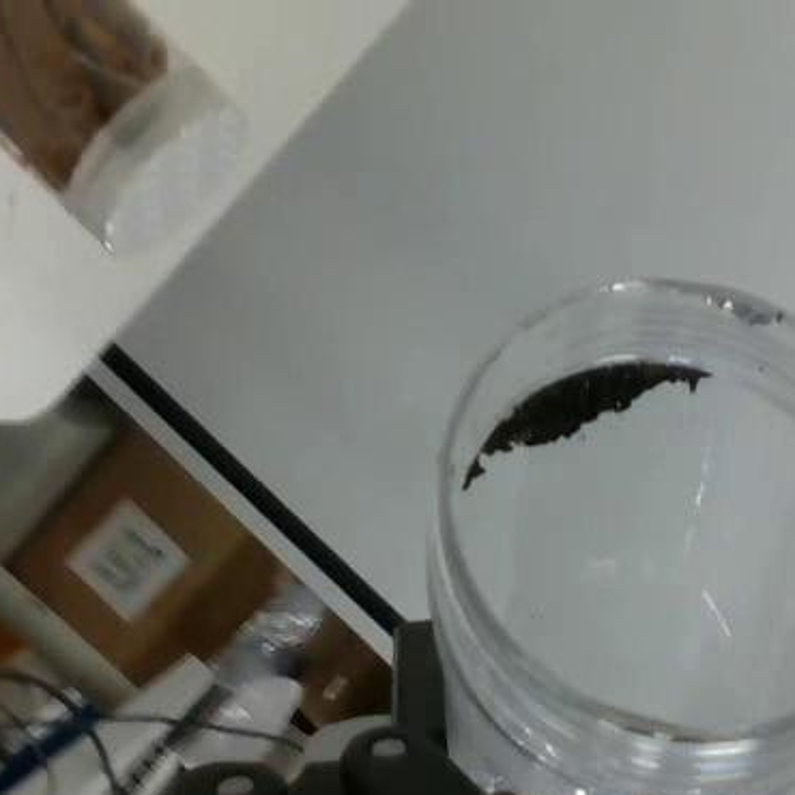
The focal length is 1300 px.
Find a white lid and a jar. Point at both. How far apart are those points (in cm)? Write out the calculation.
White lid: at (147, 172), depth ≈ 40.1 cm
Jar: at (93, 97), depth ≈ 39.8 cm
Gap across the image ≈ 2.7 cm
Depth gap = 40.1 - 39.8 = 0.3 cm
Straight-line distance = √(gap across the image² + depth gap²) = √(2.7² + 0.3²) = 2.7 cm
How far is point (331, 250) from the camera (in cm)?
119.5
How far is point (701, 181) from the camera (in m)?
1.14
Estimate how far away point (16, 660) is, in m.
1.34
